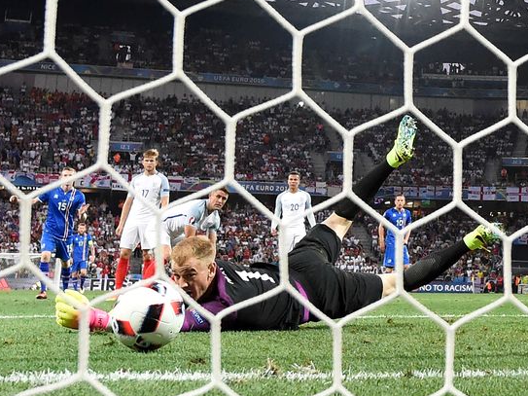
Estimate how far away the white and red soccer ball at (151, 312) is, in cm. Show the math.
Endpoints: (108, 313), (185, 313)
Actual size ≈ 28.6 cm
Apparent size = 185 - 108 = 77 px
Focal length ≈ 660 px
Depth = focal length × actual size / apparent size = 660 × 28.6 / 77 = 245.1 cm
